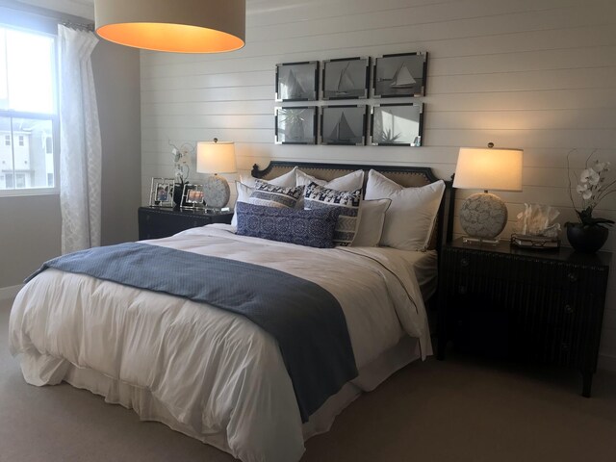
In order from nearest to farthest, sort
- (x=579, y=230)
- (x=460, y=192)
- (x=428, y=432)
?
(x=428, y=432) → (x=579, y=230) → (x=460, y=192)

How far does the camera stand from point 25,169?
4.44m

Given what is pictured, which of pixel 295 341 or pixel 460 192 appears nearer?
pixel 295 341

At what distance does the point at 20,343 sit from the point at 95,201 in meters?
2.18

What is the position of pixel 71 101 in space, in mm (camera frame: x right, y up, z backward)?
(-2123, 1163, -4496)

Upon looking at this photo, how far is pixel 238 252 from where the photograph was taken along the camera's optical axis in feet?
9.80

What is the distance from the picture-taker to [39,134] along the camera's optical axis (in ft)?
14.9

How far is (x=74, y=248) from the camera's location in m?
4.62

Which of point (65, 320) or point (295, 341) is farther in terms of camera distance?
point (65, 320)

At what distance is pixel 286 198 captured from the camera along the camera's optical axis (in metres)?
3.69

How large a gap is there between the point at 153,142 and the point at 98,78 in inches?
31.7

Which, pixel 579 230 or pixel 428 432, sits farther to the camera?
pixel 579 230

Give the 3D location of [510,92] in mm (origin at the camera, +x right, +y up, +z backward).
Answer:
(1366, 931, -3373)

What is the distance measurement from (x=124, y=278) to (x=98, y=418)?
683mm

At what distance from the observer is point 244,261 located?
2.76 meters

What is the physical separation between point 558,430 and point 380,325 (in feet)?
3.27

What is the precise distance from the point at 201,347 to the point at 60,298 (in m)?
1.02

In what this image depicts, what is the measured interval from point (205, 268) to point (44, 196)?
2.76 meters

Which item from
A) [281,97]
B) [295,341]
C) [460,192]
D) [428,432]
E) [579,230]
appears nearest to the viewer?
[295,341]

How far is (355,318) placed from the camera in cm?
244

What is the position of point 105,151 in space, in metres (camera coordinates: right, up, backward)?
(-2.03, 0.80, -5.02)

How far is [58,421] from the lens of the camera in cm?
240

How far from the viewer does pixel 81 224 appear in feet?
15.1
